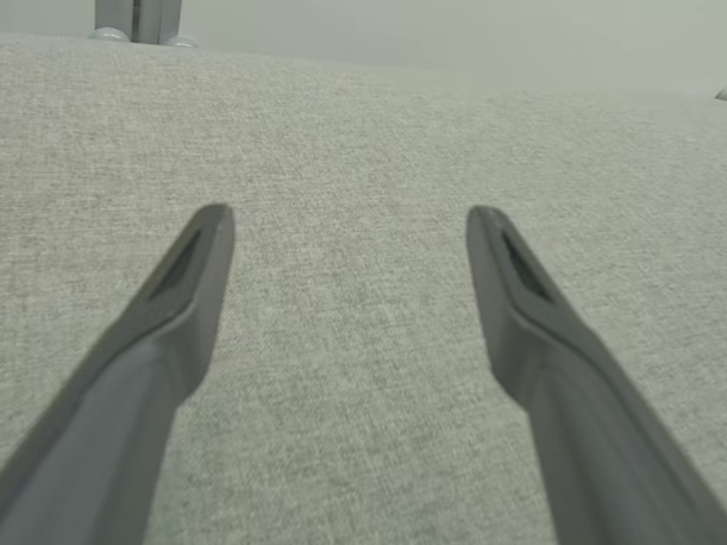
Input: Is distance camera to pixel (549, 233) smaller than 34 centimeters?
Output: Yes
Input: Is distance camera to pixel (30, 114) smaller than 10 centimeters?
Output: No
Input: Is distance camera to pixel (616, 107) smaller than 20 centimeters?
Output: No
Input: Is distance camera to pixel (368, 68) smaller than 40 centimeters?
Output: Yes
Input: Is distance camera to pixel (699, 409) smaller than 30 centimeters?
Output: Yes
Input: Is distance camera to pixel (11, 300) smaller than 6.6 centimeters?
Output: No
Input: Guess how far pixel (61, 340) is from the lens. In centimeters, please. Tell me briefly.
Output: Pixel (61, 340) lies at roughly 13.0 centimeters from the camera.
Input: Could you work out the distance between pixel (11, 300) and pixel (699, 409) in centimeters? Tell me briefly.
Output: The direct distance between pixel (11, 300) and pixel (699, 409) works out to 19.0 centimeters.
